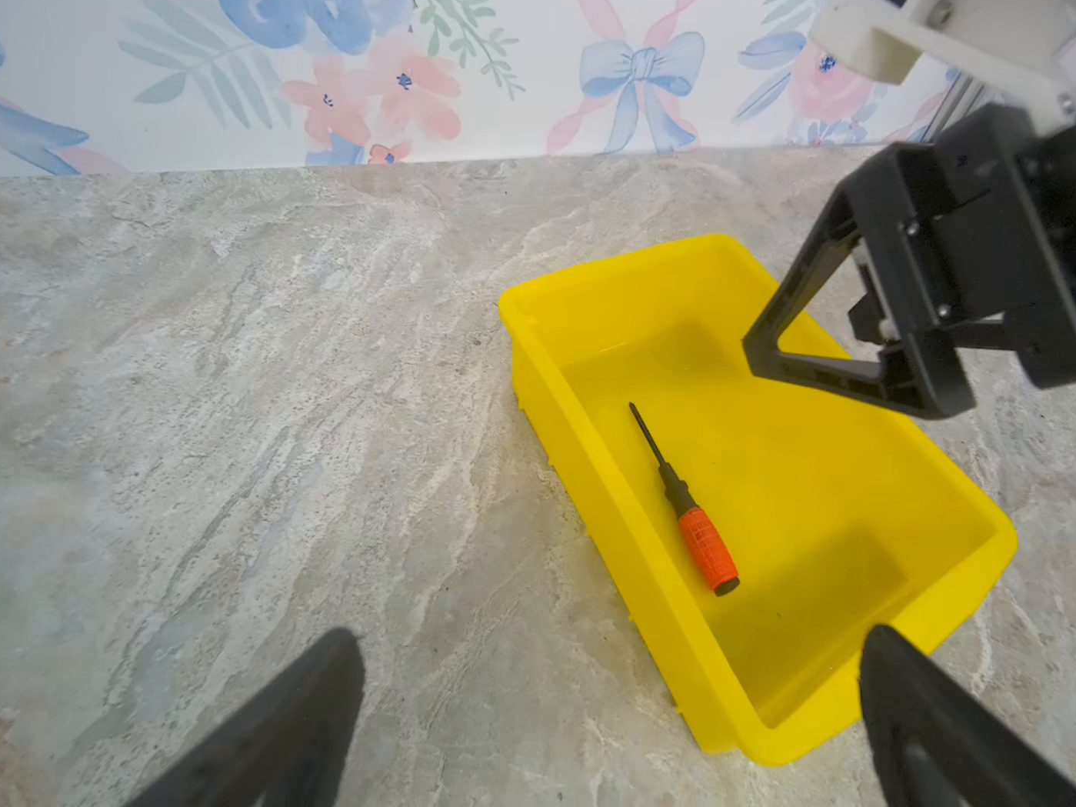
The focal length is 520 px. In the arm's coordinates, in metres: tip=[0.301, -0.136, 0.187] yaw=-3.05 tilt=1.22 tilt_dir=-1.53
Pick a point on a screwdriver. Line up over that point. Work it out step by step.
Screwdriver: pixel (702, 539)
Where the gripper would land: (544, 783)
Gap right in the picture ≈ 0.075 m
Gap up in the picture ≈ 0.098 m
Picture right, in the arm's axes = (cos(yaw), sin(yaw)) = (cos(-3.05), sin(-3.05)) = (-0.996, -0.091)
Picture up, in the arm's axes = (-sin(yaw), cos(yaw)) = (0.091, -0.996)
Move = gap right × picture right + gap up × picture up = 0.075 × (-0.996, -0.091) + 0.098 × (0.091, -0.996) = (-0.066, -0.104) m
New position = tip + move = (0.301, -0.136) + (-0.066, -0.104) = (0.235, -0.240) m
Length of the move = √((-0.066)² + (-0.104)²) = 0.123 m
Lined up already (within 0.02 m)? 0.123 ≥ 0.02, so no
